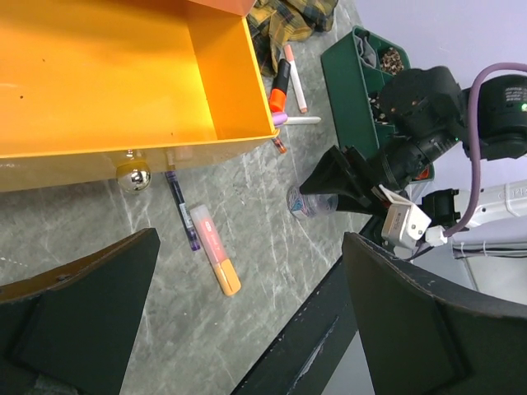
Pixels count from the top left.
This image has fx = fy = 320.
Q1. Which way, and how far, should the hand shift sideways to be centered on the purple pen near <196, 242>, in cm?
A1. left: 7.5 centimetres

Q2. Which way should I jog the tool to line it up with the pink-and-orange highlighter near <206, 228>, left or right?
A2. left

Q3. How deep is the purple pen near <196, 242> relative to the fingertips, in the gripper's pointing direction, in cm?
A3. 12.4 centimetres

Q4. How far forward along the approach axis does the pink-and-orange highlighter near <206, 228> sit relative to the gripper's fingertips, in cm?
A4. 13.9 centimetres

